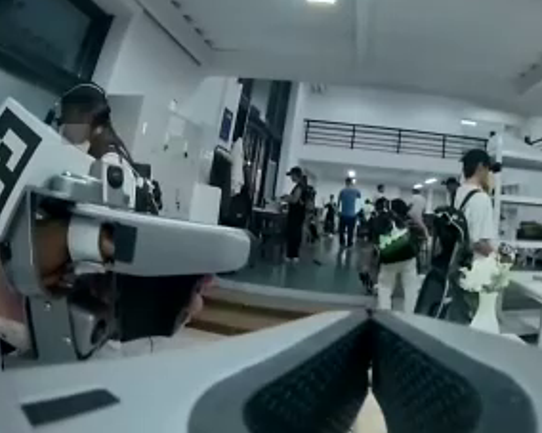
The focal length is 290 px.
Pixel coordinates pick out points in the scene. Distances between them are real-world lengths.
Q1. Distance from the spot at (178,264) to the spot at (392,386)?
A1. The actual distance between the spot at (392,386) and the spot at (178,264) is close to 12 cm.

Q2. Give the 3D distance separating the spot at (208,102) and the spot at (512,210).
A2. The 3D distance between the spot at (208,102) and the spot at (512,210) comes to 397 cm.

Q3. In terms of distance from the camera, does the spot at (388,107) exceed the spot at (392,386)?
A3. Yes

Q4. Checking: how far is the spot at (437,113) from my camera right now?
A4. Relative to the camera, the spot at (437,113) sits at a depth of 362 cm.

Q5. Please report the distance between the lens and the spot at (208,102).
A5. Seen from the camera, the spot at (208,102) lies at a depth of 367 cm.

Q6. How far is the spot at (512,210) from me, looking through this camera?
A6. The spot at (512,210) appears at a camera distance of 244 cm.

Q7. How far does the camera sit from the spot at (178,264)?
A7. The spot at (178,264) lies at roughly 16 cm from the camera.

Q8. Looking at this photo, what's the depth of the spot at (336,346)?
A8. From where the picture was taken, the spot at (336,346) is about 9 cm away.

